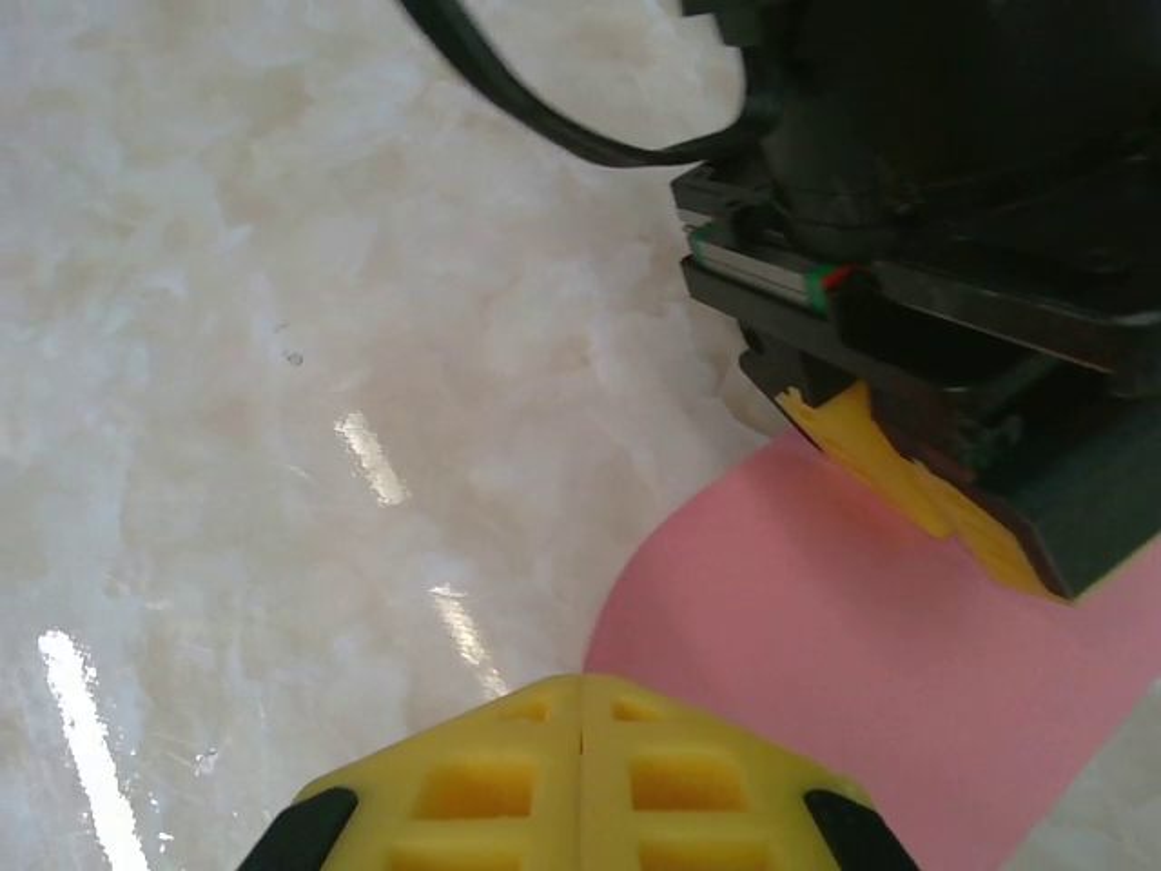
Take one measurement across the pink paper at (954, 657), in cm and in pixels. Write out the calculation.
Physical size ~ 10.5 cm
Edges: (692, 503), (1100, 743)
Size in the image = sqrt((1100 - 692)**2 + (743 - 503)**2) = 473 px
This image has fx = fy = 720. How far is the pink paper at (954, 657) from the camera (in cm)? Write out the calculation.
Distance from the camera = focal length * physical size / size in the image = 720 * 10.5 / 473 = 16.0 cm
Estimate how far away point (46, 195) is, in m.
0.20
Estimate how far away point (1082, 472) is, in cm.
9.7
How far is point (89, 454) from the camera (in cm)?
16.9
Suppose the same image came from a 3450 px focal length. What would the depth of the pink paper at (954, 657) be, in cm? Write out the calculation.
Distance from the camera = focal length * physical size / size in the image = 3450 * 10.5 / 473 = 76.6 cm
